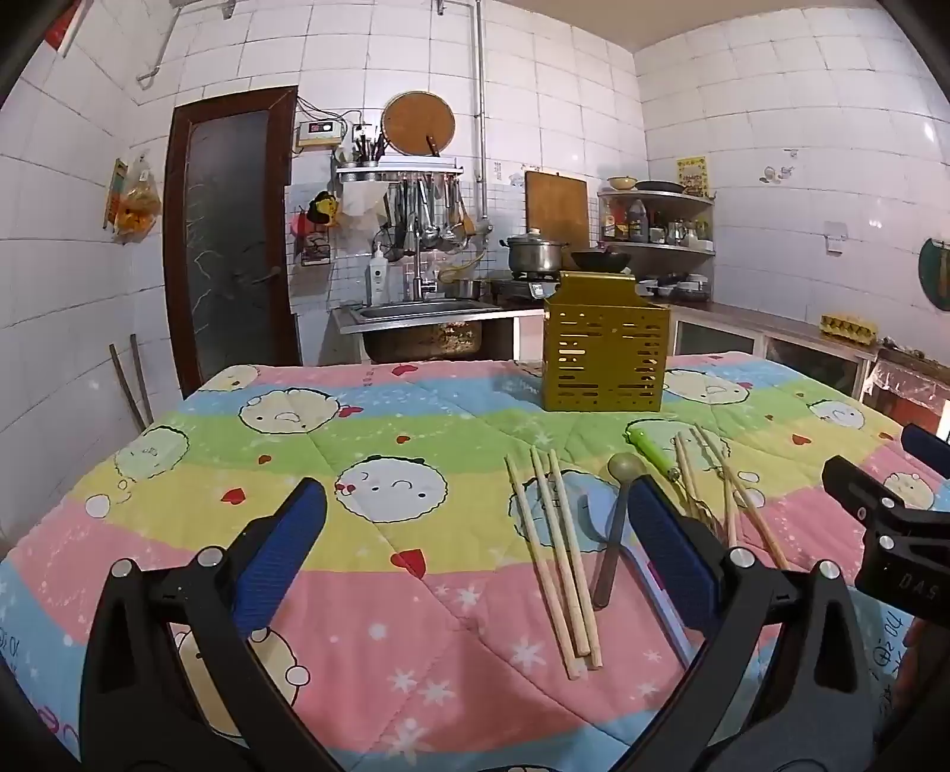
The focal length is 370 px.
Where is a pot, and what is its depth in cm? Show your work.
Pixel: (532, 253)
Edge pixels: (509, 251), (561, 250)
Size in pixels = √((561 - 509)² + (251 - 250)²) = 52 px
Real size ≈ 22.8 cm
Distance = focal length · real size / size in pixels = 370 · 22.8 / 52 = 162.2 cm
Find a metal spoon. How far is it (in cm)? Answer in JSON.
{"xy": [624, 467], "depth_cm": 28.3}
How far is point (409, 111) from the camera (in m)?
1.42
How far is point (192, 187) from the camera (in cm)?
114.1
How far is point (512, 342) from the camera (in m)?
1.35
